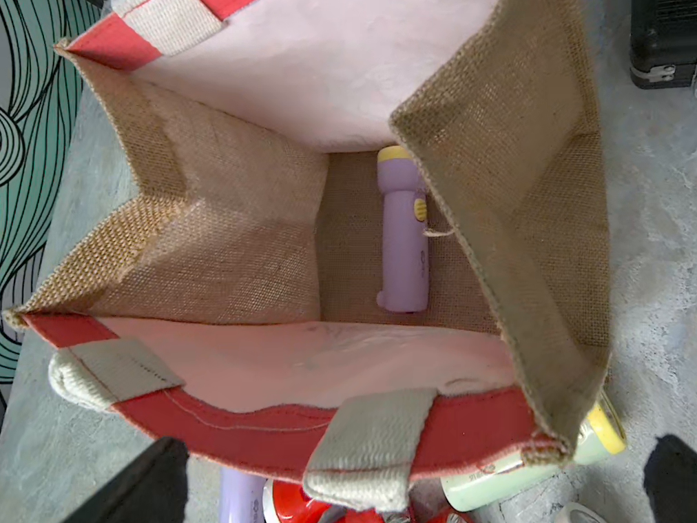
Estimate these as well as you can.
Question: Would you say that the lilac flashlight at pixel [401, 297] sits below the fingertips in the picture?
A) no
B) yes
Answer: A

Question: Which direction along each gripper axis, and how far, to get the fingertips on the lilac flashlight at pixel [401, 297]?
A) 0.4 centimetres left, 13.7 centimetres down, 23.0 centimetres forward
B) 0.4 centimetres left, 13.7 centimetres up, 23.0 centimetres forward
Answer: A

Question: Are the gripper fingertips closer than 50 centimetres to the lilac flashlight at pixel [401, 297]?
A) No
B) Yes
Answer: B

